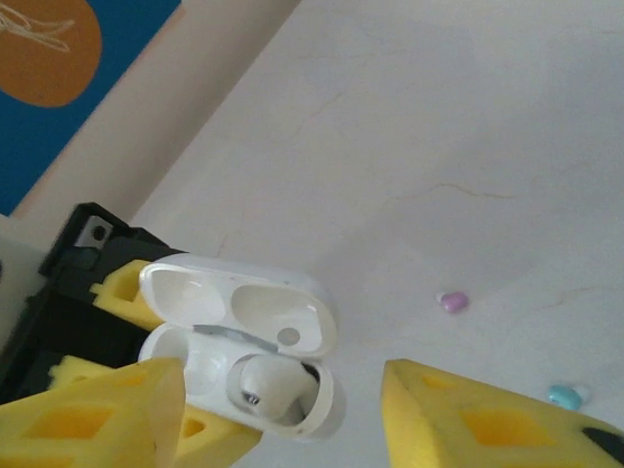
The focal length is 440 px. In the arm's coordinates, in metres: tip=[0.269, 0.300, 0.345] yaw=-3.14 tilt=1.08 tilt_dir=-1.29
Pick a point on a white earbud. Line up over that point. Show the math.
White earbud: at (262, 384)
Going straight down, the gripper lands at: (312, 391)
Gap right in the picture ≈ -0.009 m
Gap up in the picture ≈ 0.001 m
Picture right, in the arm's axes = (cos(yaw), sin(yaw)) = (cos(-3.14), sin(-3.14)) = (-1.000, -0.002)
Picture up, in the arm's axes = (-sin(yaw), cos(yaw)) = (0.002, -1.000)
Move = gap right × picture right + gap up × picture up = -0.009 × (-1.000, -0.002) + 0.001 × (0.002, -1.000) = (0.009, -0.001) m
New position = tip + move = (0.269, 0.300) + (0.009, -0.001) = (0.278, 0.299) m
Distance to move = √(0.009² + (-0.001)²) = 0.009 m
Lined up before the move (within 0.02 m)? 0.009 < 0.02, so yes
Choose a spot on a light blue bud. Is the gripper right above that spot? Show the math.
Light blue bud: at (564, 396)
Going straight down, the gripper lands at: (312, 391)
Gap right in the picture ≈ 0.072 m
Gap up in the picture ≈ 0.040 m
Picture right, in the arm's axes = (cos(yaw), sin(yaw)) = (cos(-3.14), sin(-3.14)) = (-1.000, -0.002)
Picture up, in the arm's axes = (-sin(yaw), cos(yaw)) = (0.002, -1.000)
Move = gap right × picture right + gap up × picture up = 0.072 × (-1.000, -0.002) + 0.040 × (0.002, -1.000) = (-0.072, -0.040) m
New position = tip + move = (0.269, 0.300) + (-0.072, -0.040) = (0.197, 0.260) m
Distance to move = √((-0.072)² + (-0.040)²) = 0.082 m
Lined up (within 0.02 m)? 0.082 ≥ 0.02, so no
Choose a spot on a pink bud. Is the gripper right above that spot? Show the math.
Pink bud: at (454, 302)
Going straight down, the gripper lands at: (312, 391)
Gap right in the picture ≈ 0.008 m
Gap up in the picture ≈ 0.126 m
Picture right, in the arm's axes = (cos(yaw), sin(yaw)) = (cos(-3.14), sin(-3.14)) = (-1.000, -0.002)
Picture up, in the arm's axes = (-sin(yaw), cos(yaw)) = (0.002, -1.000)
Move = gap right × picture right + gap up × picture up = 0.008 × (-1.000, -0.002) + 0.126 × (0.002, -1.000) = (-0.008, -0.126) m
New position = tip + move = (0.269, 0.300) + (-0.008, -0.126) = (0.261, 0.174) m
Distance to move = √((-0.008)² + (-0.126)²) = 0.126 m
Lined up (within 0.02 m)? 0.126 ≥ 0.02, so no
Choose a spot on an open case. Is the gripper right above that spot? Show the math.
Open case: at (210, 373)
Going straight down, the gripper lands at: (312, 391)
Gap right in the picture ≈ -0.028 m
Gap up in the picture ≈ 0.006 m
Picture right, in the arm's axes = (cos(yaw), sin(yaw)) = (cos(-3.14), sin(-3.14)) = (-1.000, -0.002)
Picture up, in the arm's axes = (-sin(yaw), cos(yaw)) = (0.002, -1.000)
Move = gap right × picture right + gap up × picture up = -0.028 × (-1.000, -0.002) + 0.006 × (0.002, -1.000) = (0.028, -0.006) m
New position = tip + move = (0.269, 0.300) + (0.028, -0.006) = (0.297, 0.294) m
Distance to move = √(0.028² + (-0.006)²) = 0.029 m
Lined up (within 0.02 m)? 0.029 ≥ 0.02, so no
